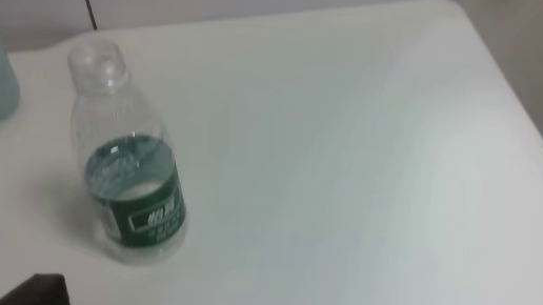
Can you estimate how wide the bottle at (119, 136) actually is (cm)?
About 5.0 cm
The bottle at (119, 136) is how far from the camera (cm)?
About 34.8 cm
